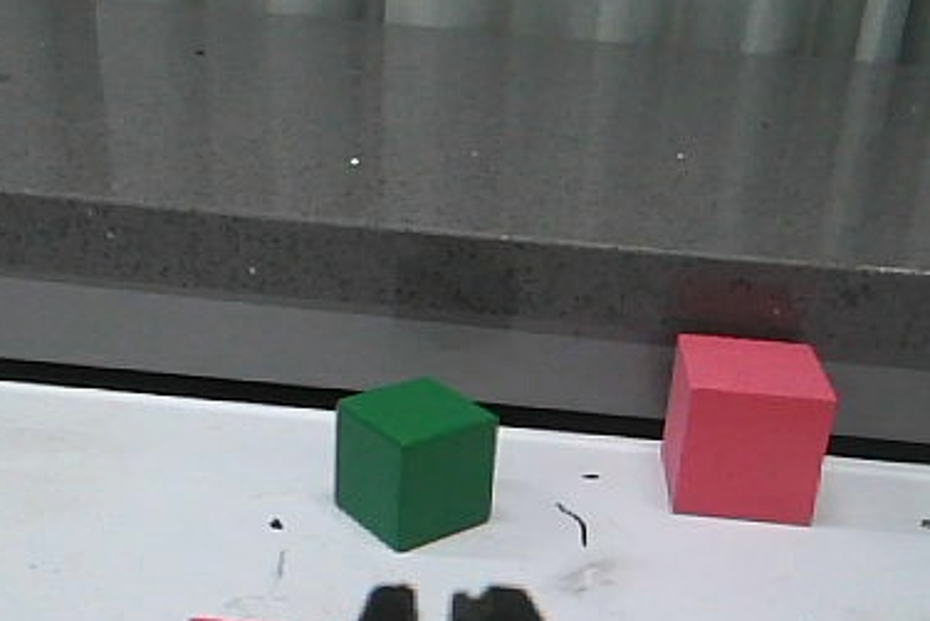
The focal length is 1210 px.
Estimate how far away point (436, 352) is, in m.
0.59
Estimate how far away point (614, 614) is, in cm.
45.8
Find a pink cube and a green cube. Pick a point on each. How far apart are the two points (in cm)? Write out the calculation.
Pink cube: pixel (748, 421), depth ≈ 50.6 cm
Green cube: pixel (414, 446), depth ≈ 46.8 cm
Gap across the image ≈ 13.8 cm
Depth gap = 50.6 - 46.8 = 3.8 cm
Straight-line distance = √(gap across the image² + depth gap²) = √(13.8² + 3.8²) = 14.3 cm
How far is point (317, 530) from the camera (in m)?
0.50
